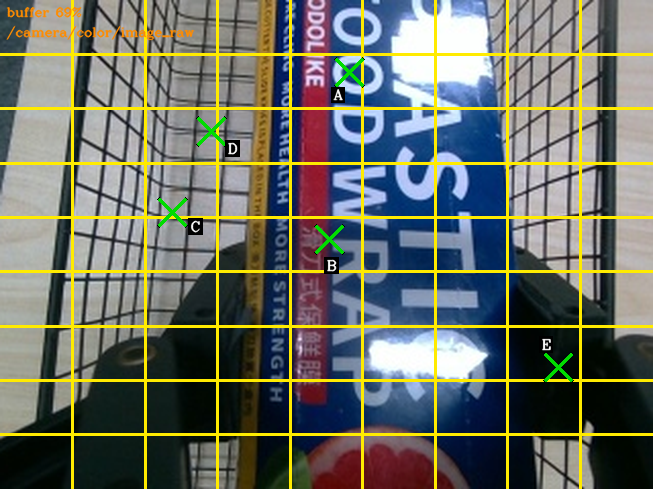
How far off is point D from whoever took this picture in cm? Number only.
19.7
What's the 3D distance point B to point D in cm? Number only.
13.7
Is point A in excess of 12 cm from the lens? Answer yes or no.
No
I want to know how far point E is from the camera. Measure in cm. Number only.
7.2
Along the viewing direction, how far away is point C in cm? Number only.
19.4
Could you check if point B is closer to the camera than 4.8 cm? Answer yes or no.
No
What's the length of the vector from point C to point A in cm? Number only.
12.9
